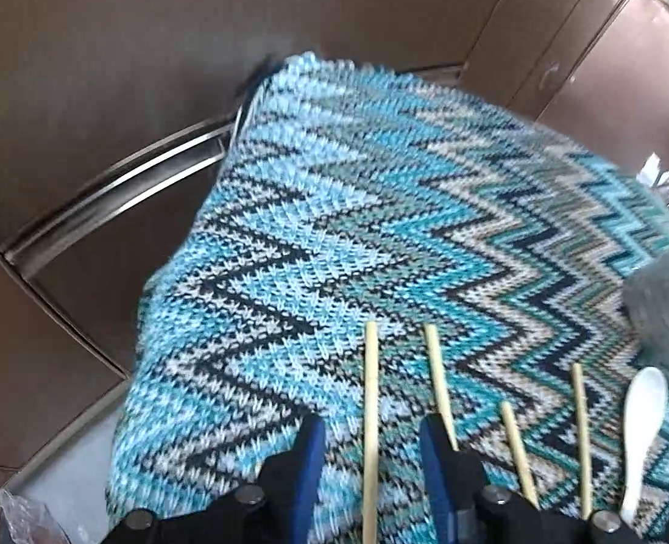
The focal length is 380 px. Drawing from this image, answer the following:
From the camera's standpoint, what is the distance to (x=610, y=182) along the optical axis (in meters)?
0.29

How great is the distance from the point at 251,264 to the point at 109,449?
0.55 metres

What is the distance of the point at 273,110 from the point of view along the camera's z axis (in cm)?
24.5

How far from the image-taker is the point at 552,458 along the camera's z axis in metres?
0.15

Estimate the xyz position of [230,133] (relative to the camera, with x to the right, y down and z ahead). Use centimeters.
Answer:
(-9.2, -12.2, 30.2)

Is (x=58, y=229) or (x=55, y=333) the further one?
(x=55, y=333)

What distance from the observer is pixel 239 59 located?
24.8cm

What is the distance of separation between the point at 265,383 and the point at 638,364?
0.25 meters

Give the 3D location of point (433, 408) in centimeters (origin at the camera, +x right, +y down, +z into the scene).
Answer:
(4.5, 6.2, 16.0)

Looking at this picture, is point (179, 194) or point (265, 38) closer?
point (265, 38)

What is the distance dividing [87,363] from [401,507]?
40.8 cm

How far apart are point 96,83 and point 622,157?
112.2 cm

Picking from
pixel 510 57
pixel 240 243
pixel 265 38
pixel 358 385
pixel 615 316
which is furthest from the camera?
pixel 510 57

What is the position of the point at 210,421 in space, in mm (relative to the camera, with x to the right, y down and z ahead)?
(-52, 59, 139)

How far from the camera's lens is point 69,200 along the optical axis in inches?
8.89

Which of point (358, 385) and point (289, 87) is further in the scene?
point (289, 87)

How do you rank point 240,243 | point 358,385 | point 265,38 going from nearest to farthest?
point 358,385
point 240,243
point 265,38

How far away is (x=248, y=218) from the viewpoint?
195mm

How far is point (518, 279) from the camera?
0.679 feet

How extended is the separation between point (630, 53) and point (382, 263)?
0.99 metres

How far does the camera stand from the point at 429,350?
0.17 m

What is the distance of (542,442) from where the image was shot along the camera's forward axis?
0.521 feet

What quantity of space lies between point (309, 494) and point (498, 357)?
0.14 m
